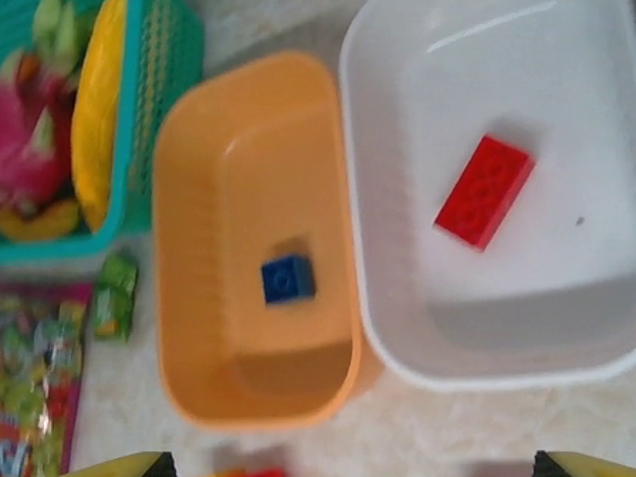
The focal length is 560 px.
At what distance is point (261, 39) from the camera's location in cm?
48.3

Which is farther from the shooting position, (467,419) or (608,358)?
(467,419)

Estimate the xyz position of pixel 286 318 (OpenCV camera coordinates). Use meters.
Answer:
(-0.024, 0.061, 0.421)

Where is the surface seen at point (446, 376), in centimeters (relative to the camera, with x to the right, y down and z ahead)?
(7.0, 7.5, 29.5)

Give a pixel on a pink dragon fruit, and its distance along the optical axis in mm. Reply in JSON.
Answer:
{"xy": [4, 142], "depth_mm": 507}

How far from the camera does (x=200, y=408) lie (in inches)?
15.24

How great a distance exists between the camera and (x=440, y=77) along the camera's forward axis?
15.03 inches

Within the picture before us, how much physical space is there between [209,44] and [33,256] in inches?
9.29

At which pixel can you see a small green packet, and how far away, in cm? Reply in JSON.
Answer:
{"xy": [115, 294], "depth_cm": 50.6}

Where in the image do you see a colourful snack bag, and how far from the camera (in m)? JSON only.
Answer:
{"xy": [4, 384], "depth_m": 0.522}

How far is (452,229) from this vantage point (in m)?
0.339

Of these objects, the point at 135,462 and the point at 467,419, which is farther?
the point at 467,419

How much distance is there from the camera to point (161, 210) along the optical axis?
1.388 feet

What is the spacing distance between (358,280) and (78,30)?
351 mm

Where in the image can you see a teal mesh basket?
(175, 64)

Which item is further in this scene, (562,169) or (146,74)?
(146,74)

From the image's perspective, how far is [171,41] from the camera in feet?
1.533

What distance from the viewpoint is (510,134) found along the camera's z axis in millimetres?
352

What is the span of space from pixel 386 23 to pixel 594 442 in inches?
11.06

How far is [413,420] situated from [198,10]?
1.345 ft

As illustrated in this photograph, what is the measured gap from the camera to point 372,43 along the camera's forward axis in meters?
0.363
